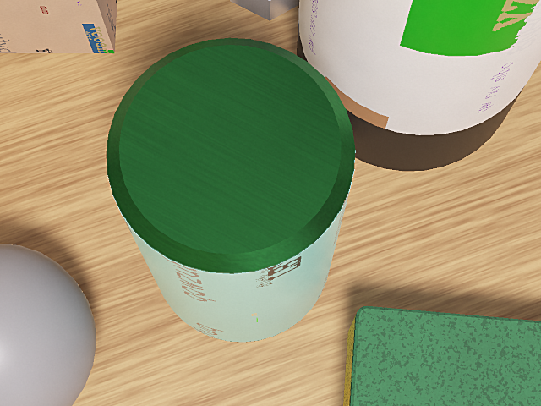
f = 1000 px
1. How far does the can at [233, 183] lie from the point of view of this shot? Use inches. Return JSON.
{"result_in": 10.1}
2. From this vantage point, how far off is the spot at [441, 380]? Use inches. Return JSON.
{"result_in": 12.8}
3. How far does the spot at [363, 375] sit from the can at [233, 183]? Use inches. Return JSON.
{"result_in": 3.9}
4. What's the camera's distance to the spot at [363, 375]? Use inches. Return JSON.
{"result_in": 12.8}
